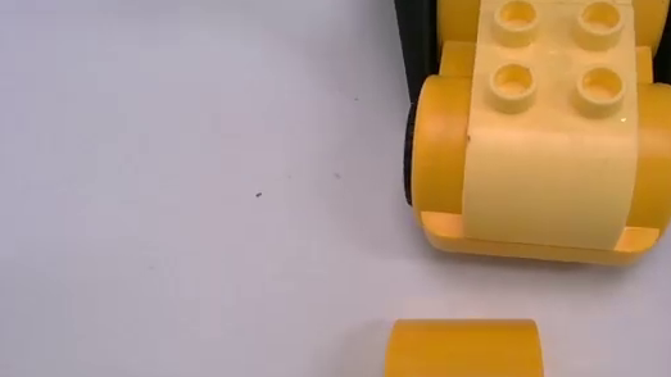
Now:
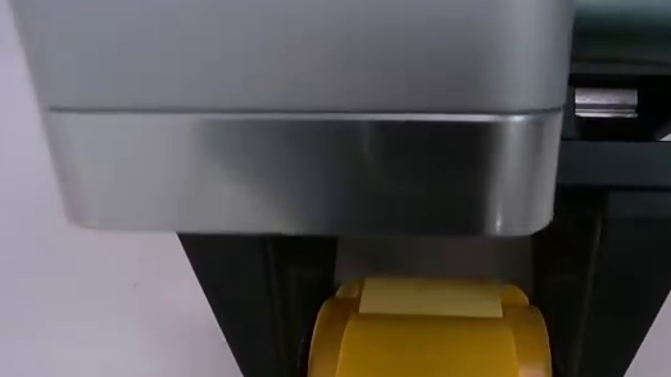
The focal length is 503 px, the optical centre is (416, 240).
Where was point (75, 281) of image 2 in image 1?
out of view
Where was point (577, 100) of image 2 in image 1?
out of view
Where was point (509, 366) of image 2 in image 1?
moved
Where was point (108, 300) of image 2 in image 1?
out of view
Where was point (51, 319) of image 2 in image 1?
[214, 5]
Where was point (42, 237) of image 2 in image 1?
out of view
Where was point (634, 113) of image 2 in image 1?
out of view
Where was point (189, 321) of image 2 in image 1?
out of view
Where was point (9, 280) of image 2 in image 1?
out of view
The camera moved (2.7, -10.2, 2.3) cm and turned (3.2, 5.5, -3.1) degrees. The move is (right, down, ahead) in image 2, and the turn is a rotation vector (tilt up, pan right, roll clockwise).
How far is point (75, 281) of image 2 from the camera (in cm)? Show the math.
Same point in image 1: out of view, so can't triangulate
Depth ≈ 15.5 cm
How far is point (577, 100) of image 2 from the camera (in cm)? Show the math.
Same point in image 1: out of view, so can't triangulate
Depth ≈ 9.6 cm
